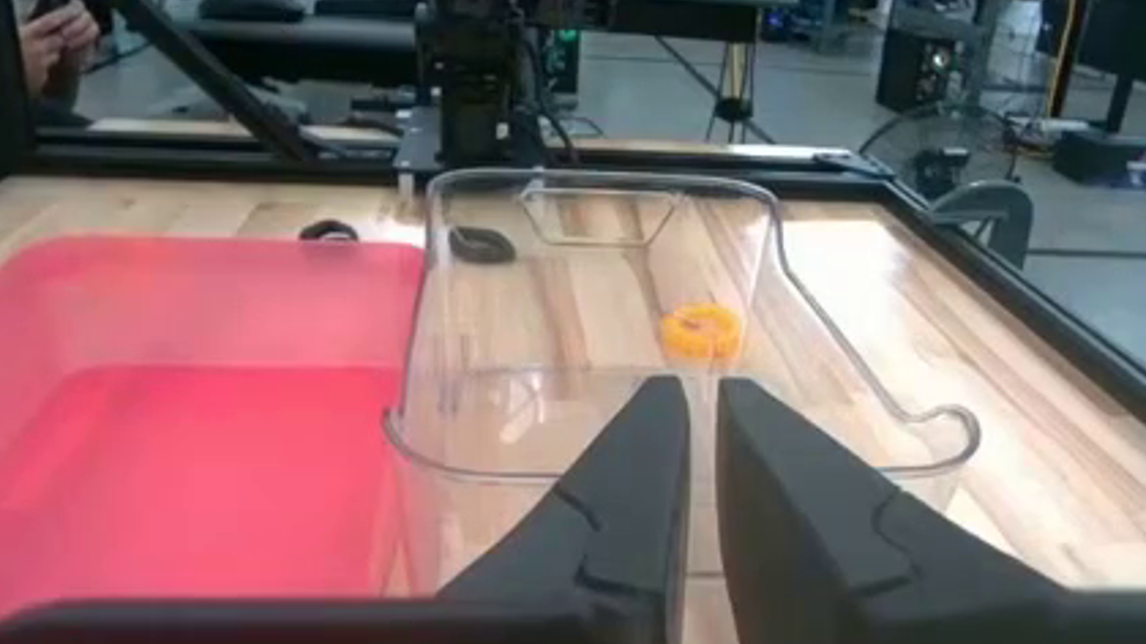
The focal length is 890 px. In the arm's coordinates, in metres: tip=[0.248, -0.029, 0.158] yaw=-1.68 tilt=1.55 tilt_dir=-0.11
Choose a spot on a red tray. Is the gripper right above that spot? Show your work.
Red tray: at (105, 440)
Going straight down, the gripper lands: below the image
Gap right in the image ~ -0.225 m
Gap up in the image ~ 0.237 m
Image right, in the arm's axes = (cos(yaw), sin(yaw)) = (cos(-1.68), sin(-1.68)) = (-0.109, -0.994)
Image up, in the arm's axes = (-sin(yaw), cos(yaw)) = (0.994, -0.109)
Move = gap right * image right + gap up * image up = -0.225 * (-0.109, -0.994) + 0.237 * (0.994, -0.109) = (0.260, 0.198) m
Target = tip + move = (0.248, -0.029) + (0.260, 0.198) = (0.508, 0.169) m
Length of the move = sqrt(0.260**2 + 0.198**2) = 0.327 m
Lined up (within 0.02 m)? 0.327 >= 0.02, so no
